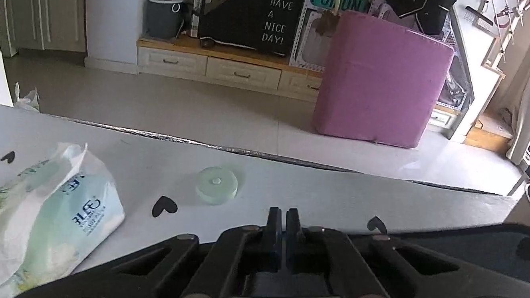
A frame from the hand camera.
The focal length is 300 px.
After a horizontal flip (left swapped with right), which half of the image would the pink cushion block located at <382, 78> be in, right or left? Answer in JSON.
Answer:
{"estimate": "left"}
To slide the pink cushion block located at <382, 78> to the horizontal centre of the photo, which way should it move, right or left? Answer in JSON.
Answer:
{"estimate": "left"}
